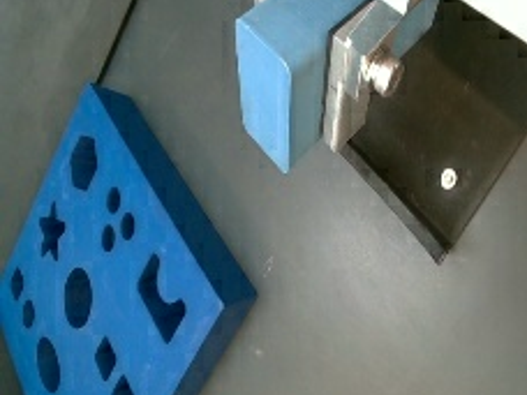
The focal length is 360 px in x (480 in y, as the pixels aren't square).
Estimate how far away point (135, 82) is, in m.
0.40
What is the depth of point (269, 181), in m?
0.32
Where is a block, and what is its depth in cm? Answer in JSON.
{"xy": [283, 45], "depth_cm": 11.1}
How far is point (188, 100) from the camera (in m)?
0.36
